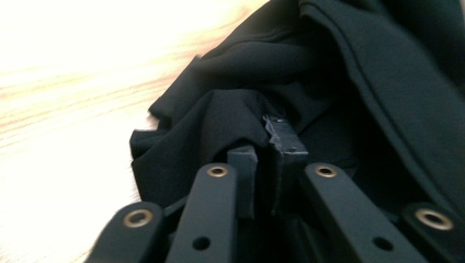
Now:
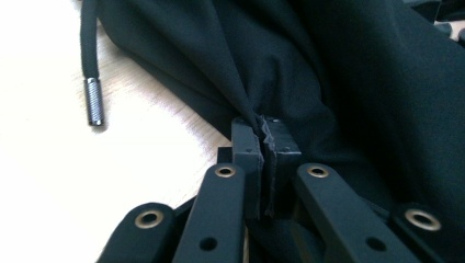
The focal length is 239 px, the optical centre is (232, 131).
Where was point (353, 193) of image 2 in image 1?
on the gripper
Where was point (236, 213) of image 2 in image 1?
on the gripper
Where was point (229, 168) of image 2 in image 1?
on the gripper
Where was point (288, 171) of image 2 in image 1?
on the gripper
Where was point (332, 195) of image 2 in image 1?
on the gripper
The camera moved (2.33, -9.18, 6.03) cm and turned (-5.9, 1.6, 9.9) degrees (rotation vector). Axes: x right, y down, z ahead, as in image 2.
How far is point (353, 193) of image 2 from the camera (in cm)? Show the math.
Same point in image 1: it moves with the camera, so can't triangulate
Depth by eye ≈ 6.4 cm
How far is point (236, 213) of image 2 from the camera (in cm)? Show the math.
Same point in image 1: it moves with the camera, so can't triangulate
Depth by eye ≈ 5.8 cm
